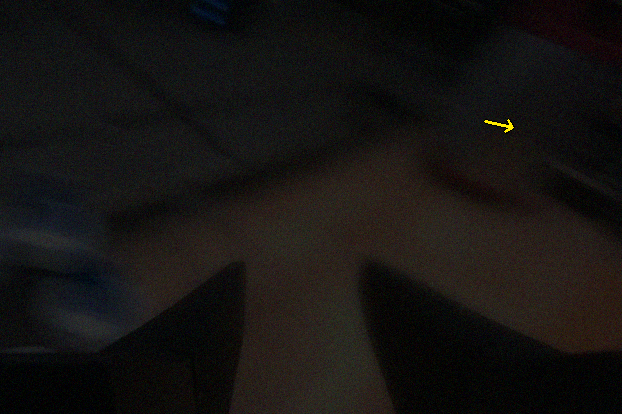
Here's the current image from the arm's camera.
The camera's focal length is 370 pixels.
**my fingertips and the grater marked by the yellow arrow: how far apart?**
450 millimetres

